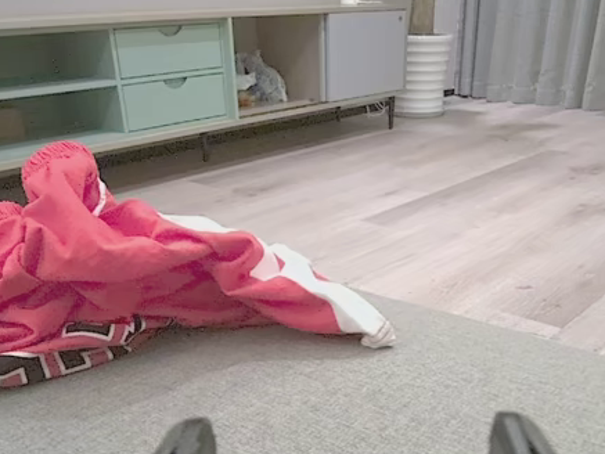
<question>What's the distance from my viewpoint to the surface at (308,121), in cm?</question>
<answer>339 cm</answer>
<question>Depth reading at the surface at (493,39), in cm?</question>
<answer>395 cm</answer>
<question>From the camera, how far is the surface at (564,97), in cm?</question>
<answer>374 cm</answer>
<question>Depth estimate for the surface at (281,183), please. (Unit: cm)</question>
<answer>237 cm</answer>
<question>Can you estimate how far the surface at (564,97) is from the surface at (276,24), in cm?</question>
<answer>168 cm</answer>
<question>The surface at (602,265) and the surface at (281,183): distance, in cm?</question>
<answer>113 cm</answer>
